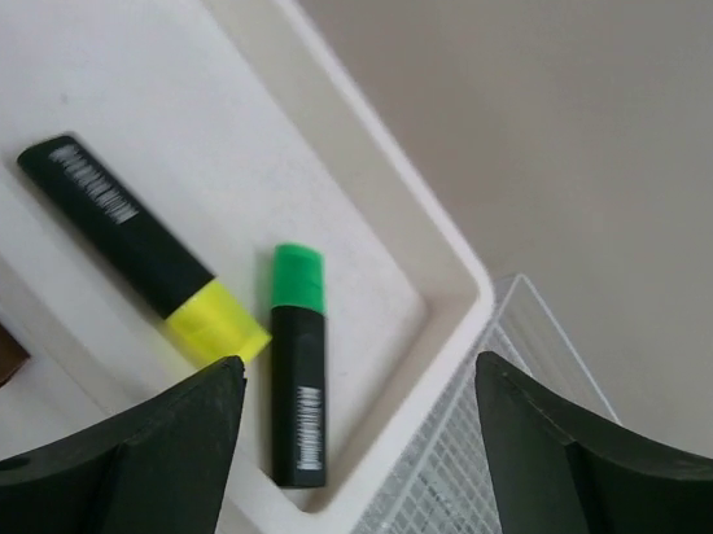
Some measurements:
Operator: How far forward must the end effector still travel before its fingertips draw even with the highlighter at (209, 325), in cm? No need to be exact. Number only.
Robot: 3
Operator: Relative to the gripper, is the highlighter at (209, 325) on the left? True or false?
Robot: True.
Operator: In the photo, does the green cap appear to the left of the hand? True or false?
Robot: True.
Operator: How far in front of the tool tip does the green cap sit along the gripper's axis, ignoring sideways offset, in cm? No need to be exact. Number only.
Robot: 8
